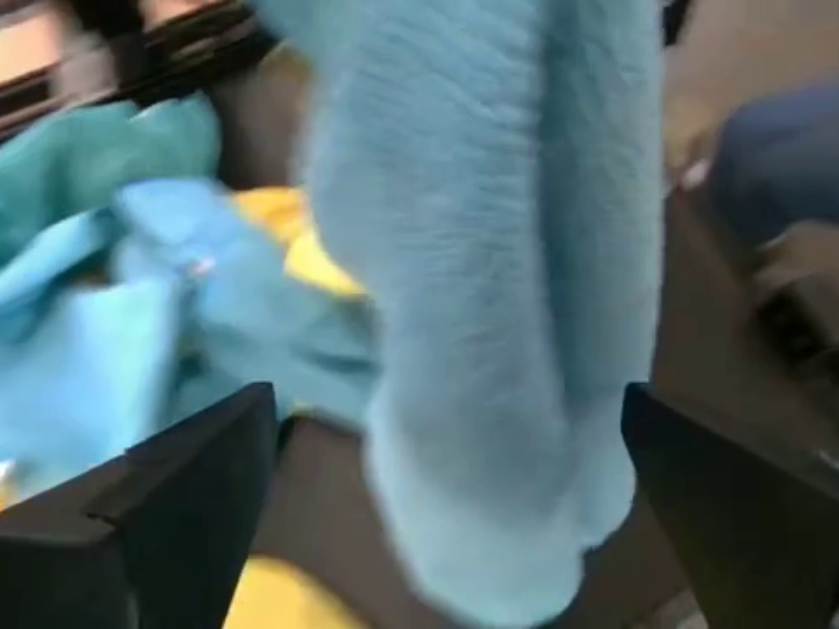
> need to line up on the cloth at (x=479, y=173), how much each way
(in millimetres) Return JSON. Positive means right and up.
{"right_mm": 4, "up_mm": 45}
